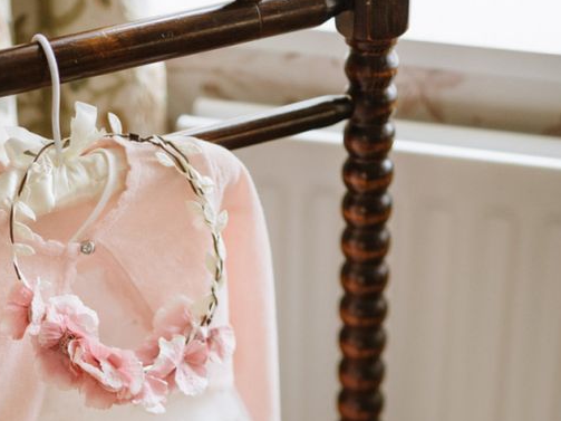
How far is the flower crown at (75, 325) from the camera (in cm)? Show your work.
Endpoints: (147, 136), (149, 412)
Actual span: about 21.6 cm
Span in pixels = sqrt((149 - 147)^2 + (412 - 136)^2) = 276 px
Focal length: about 1170 px
Depth = focal length * actual span / span in pixels = 1170 * 21.6 / 276 = 91.6 cm
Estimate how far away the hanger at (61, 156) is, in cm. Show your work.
Endpoints: (41, 34), (13, 244)
Actual span: about 16.9 cm
Span in pixels = sqrt((41 - 13)^2 + (244 - 34)^2) = 212 px
Depth = focal length * actual span / span in pixels = 1170 * 16.9 / 212 = 93.3 cm
